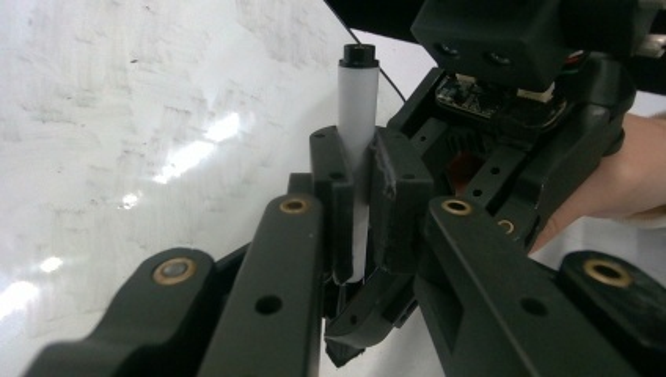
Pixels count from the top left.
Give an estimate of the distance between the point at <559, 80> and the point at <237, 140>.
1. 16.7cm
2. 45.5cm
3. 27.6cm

1.

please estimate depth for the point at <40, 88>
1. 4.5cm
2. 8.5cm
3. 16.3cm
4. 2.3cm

3.

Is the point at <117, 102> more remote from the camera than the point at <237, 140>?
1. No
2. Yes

1.

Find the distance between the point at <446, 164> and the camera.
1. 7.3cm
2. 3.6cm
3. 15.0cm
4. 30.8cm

3.

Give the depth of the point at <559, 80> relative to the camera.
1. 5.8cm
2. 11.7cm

2.

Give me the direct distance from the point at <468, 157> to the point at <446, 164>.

1.5cm.

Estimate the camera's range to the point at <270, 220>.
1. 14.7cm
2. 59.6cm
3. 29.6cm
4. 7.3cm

4.

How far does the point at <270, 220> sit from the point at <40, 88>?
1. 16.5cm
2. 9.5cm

1.

